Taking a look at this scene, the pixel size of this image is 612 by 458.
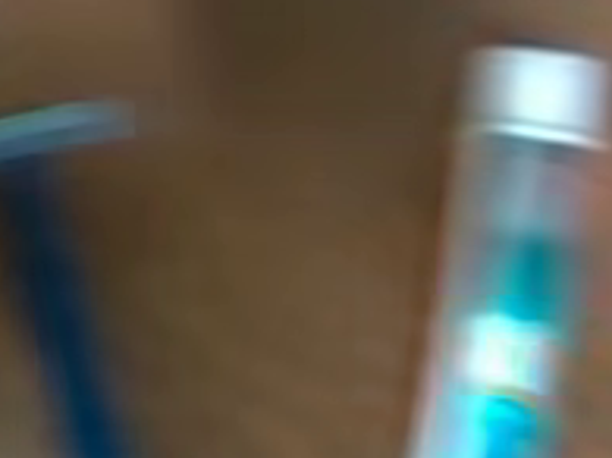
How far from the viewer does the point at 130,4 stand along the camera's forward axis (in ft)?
0.87

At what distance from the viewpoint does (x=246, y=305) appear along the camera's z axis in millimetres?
259

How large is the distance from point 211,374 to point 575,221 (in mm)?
107

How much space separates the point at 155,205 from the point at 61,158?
1.03 inches

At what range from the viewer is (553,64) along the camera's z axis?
276 mm

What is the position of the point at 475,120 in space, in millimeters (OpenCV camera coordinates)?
(41, -27, 290)

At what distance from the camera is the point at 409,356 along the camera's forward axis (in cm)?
27.1

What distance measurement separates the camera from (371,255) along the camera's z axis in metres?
0.27

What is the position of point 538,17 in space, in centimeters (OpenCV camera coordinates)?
(5.8, -5.5, 30.3)

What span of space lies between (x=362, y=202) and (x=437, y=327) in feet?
0.12

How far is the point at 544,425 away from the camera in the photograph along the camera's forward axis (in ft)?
0.92

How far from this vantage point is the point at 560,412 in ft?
0.93

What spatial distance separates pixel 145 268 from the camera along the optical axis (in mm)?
252

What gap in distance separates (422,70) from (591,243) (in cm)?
6.3

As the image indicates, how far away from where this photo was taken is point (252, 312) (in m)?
0.26

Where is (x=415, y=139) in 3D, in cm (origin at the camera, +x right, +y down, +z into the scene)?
(2.6, -2.2, 28.4)
